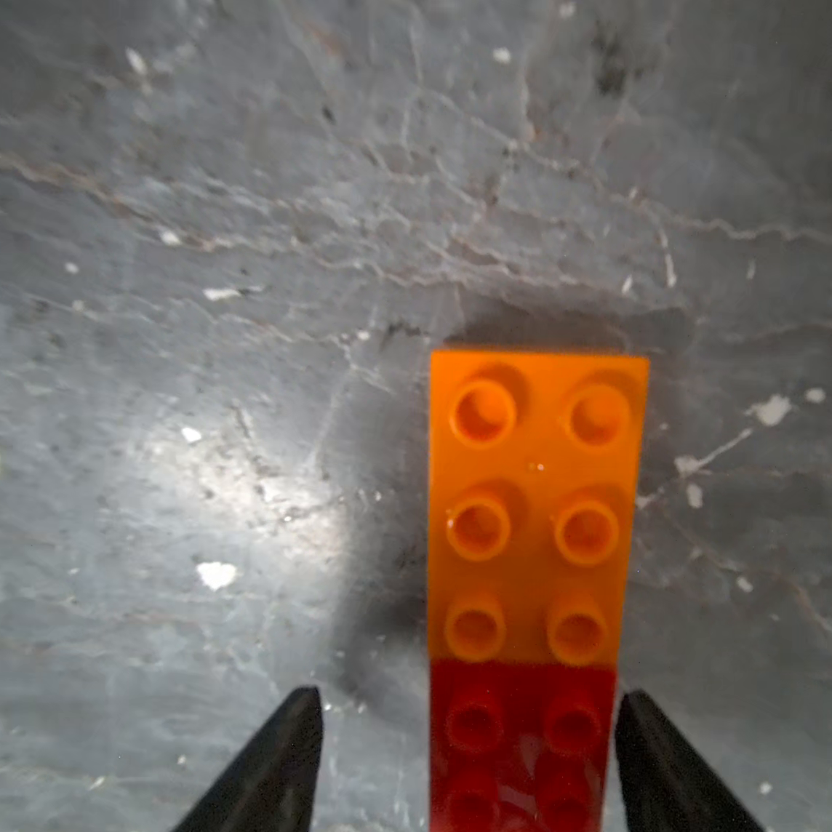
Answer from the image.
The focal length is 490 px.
Q: Horizontal and vertical move so the jaws point at the small orange lego brick at <532, 420> in mm?
A: 7 mm right; 58 mm up
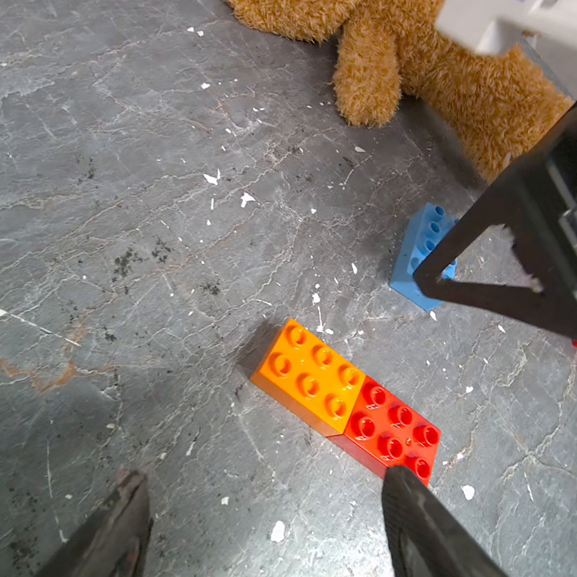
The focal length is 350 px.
Q: Horizontal and vertical move so the jaws point at the blue brick at <429, 224> in mm?
A: 107 mm right; 21 mm up
